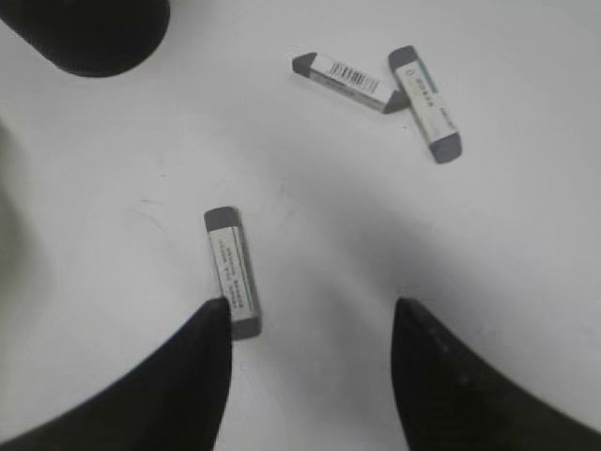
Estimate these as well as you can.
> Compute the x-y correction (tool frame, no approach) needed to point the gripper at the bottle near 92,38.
Left: 10.5cm, then up: 7.2cm
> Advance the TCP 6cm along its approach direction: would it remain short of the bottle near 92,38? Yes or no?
Yes
